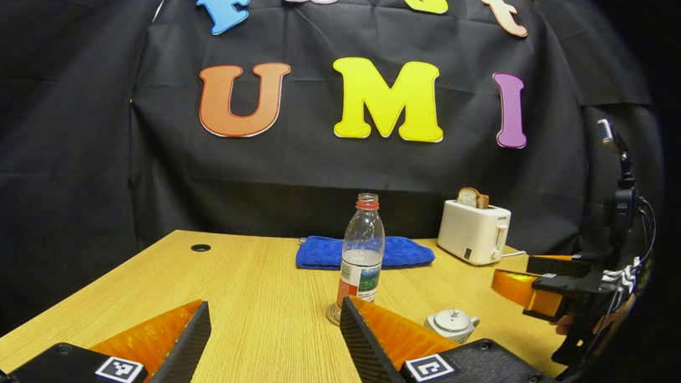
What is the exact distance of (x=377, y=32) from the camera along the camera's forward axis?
724mm

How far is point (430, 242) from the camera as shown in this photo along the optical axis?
0.812 metres

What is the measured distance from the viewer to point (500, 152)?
0.792 m

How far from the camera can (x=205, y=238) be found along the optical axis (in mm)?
656

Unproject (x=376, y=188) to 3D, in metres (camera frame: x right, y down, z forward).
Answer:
(0.106, -0.011, 0.763)

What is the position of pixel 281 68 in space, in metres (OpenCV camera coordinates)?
(-0.161, -0.430, 0.717)

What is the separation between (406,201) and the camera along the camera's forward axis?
0.786 meters

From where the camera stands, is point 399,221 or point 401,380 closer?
point 401,380

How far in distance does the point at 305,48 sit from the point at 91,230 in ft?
2.994

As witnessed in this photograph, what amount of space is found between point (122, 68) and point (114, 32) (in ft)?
0.536

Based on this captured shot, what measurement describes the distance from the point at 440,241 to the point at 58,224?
1.100 metres

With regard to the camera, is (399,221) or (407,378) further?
(399,221)

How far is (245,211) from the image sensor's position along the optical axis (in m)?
0.733

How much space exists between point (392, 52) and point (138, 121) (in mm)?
860

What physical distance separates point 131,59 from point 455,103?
3.543 feet

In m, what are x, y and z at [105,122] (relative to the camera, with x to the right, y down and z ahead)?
(-0.663, -0.240, 0.514)

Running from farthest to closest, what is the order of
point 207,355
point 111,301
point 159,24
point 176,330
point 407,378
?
1. point 159,24
2. point 111,301
3. point 207,355
4. point 176,330
5. point 407,378

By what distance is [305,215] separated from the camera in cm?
75.6

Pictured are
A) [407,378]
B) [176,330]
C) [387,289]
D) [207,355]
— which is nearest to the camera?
[407,378]

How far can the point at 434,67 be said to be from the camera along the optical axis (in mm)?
754

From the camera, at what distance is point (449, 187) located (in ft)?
2.607

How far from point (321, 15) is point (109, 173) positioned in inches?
35.38

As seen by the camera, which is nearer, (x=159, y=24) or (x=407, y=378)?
(x=407, y=378)
